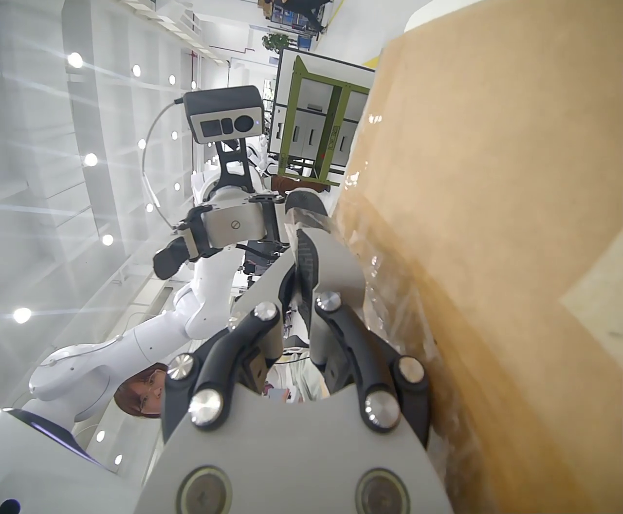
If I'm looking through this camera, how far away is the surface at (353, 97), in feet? 4.9 ft.
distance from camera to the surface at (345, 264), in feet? 0.3 ft.
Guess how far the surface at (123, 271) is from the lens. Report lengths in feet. 16.6 ft.
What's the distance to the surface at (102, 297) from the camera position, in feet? 15.3 ft.
